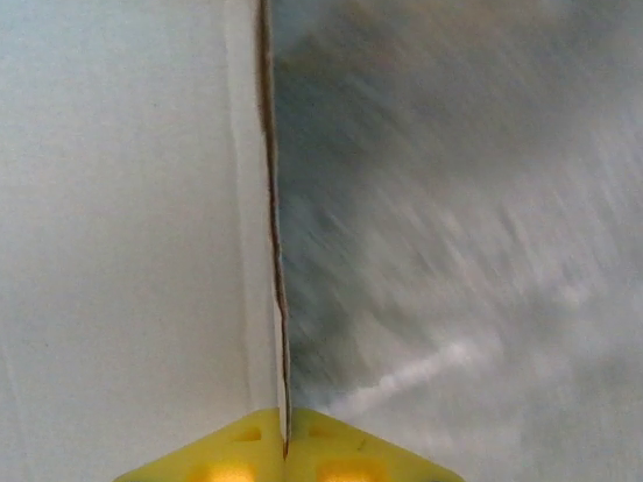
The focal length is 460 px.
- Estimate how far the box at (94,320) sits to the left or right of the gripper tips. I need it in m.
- left by 0.044 m
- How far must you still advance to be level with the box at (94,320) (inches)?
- 0.8 in
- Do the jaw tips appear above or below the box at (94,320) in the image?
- below
